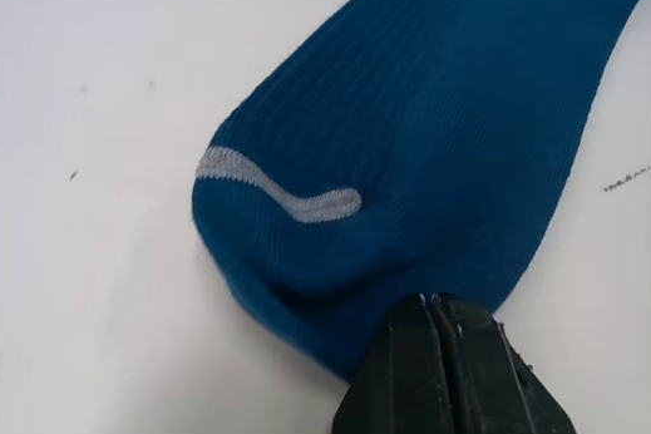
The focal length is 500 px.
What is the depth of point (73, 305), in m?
0.10
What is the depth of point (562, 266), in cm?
10.7
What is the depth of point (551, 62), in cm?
13.2
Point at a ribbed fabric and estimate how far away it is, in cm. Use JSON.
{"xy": [437, 102], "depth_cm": 12.0}
